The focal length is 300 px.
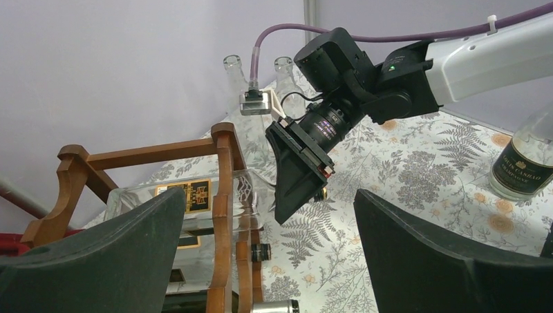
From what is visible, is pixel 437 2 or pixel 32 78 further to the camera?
pixel 437 2

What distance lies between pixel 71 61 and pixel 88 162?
0.687ft

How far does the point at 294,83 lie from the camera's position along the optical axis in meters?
0.516

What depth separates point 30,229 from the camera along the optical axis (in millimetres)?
316

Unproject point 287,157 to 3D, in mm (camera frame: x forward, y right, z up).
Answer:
(373, 14, -1)

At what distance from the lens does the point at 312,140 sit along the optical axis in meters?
0.367

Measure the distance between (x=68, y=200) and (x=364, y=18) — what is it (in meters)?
0.773

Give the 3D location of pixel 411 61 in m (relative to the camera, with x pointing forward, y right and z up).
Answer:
(0.332, 0.152, 0.107)

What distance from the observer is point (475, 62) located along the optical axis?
0.288 metres

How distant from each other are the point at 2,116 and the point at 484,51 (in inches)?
25.12

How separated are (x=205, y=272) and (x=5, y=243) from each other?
1.159 feet

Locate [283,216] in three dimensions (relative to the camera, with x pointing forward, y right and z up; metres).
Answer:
(0.374, 0.008, -0.076)

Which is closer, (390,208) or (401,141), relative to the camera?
(390,208)

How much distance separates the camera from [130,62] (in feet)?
1.835

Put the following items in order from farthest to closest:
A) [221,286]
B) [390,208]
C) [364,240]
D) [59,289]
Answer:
[221,286] > [364,240] > [390,208] > [59,289]

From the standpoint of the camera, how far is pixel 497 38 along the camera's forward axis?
0.896 ft

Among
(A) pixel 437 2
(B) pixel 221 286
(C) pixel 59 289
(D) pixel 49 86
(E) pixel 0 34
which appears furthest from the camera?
(A) pixel 437 2

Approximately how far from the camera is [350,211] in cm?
57.8

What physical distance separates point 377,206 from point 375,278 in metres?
0.030

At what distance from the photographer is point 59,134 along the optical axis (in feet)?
1.696

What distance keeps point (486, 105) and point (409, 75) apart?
1.714 feet

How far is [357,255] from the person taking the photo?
520 mm

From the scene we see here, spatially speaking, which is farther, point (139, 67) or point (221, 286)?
point (139, 67)
